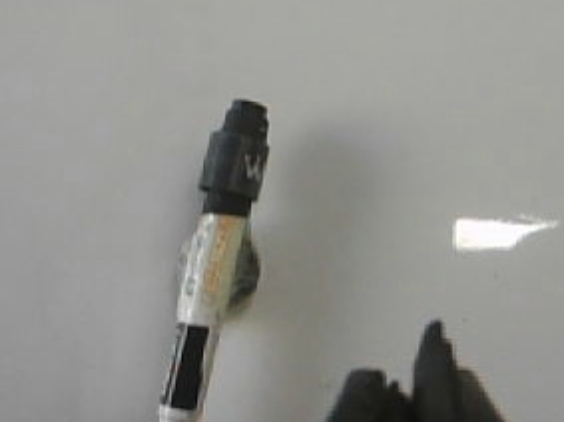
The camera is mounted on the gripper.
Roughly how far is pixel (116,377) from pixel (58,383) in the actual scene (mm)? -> 21 mm
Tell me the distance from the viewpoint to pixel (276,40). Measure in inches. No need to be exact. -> 15 in
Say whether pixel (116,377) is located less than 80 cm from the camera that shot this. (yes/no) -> Yes
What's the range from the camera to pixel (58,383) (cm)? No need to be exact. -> 37 cm
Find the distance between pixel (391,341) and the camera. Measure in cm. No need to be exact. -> 36 cm
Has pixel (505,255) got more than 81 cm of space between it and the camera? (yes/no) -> No
